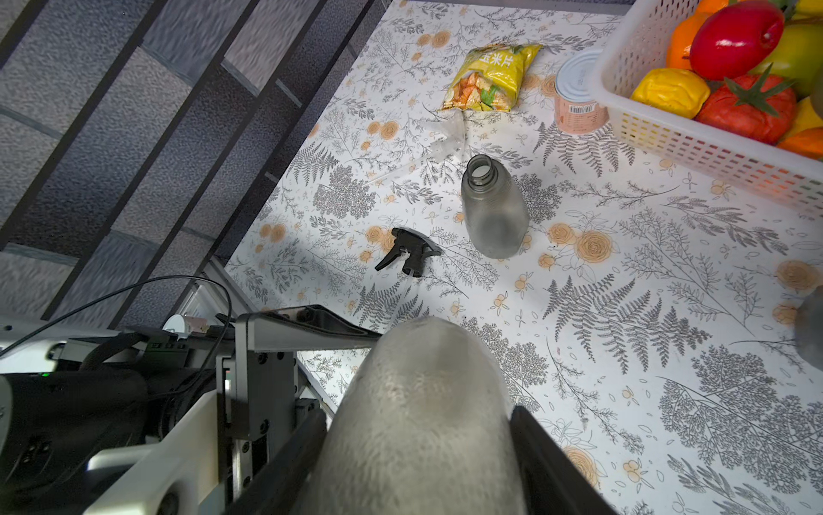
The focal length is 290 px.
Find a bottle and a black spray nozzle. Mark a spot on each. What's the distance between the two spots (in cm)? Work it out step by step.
Bottle: at (495, 211), depth ~ 30.6 cm
Black spray nozzle: at (409, 242), depth ~ 45.4 cm
Gap across the image ~ 9.6 cm
Depth gap = 45.4 - 30.6 = 14.8 cm
Distance = sqrt(gap across the image**2 + depth gap**2) = sqrt(9.6**2 + 14.8**2) = 17.6 cm
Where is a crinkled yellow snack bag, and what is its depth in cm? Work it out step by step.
Pixel: (484, 88)
Edges: (491, 110), (492, 45)
Size in the image = sqrt((492 - 491)**2 + (110 - 45)**2) = 65 px
Actual size ~ 10.7 cm
Depth = focal length * actual size / size in the image = 290 * 10.7 / 65 = 47.7 cm
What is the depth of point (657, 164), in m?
0.36
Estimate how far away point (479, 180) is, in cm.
28.9
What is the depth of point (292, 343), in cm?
18.2
